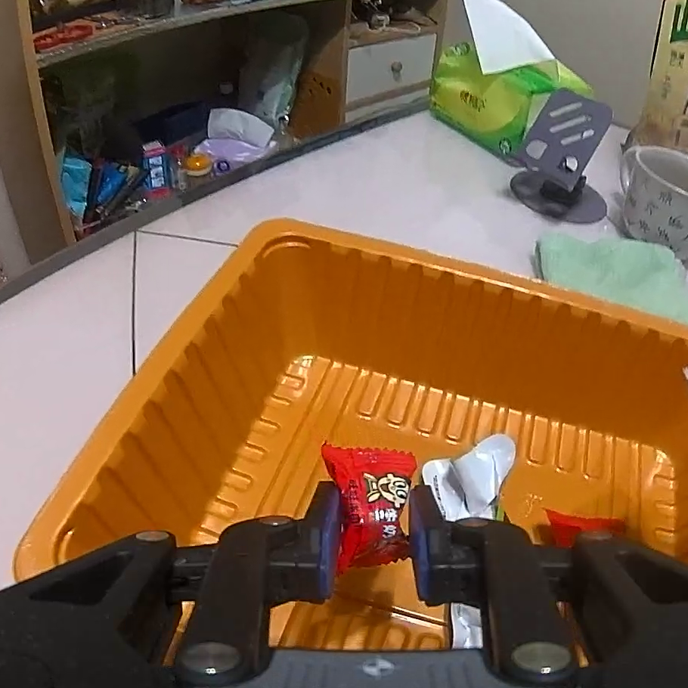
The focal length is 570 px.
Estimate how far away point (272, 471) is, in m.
0.256
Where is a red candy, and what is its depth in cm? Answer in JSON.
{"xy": [371, 511], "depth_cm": 14.9}
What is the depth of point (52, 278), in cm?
34.1
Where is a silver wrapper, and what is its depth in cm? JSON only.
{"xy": [470, 477], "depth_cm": 22.9}
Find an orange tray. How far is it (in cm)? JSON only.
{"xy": [210, 333], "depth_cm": 23.3}
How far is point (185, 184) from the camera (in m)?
0.957
